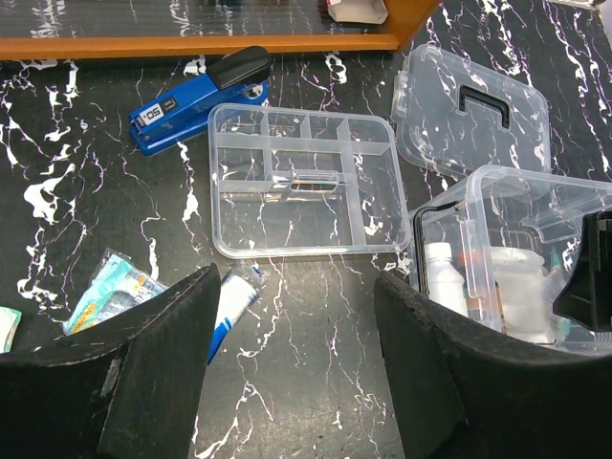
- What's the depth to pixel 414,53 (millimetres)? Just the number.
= 489
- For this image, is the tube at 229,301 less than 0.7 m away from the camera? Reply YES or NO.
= YES
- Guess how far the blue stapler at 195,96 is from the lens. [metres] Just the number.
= 0.342
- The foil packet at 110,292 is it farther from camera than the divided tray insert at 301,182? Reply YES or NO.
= NO
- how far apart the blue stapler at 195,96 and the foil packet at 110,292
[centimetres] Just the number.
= 18.7
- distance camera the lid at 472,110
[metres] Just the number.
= 0.505
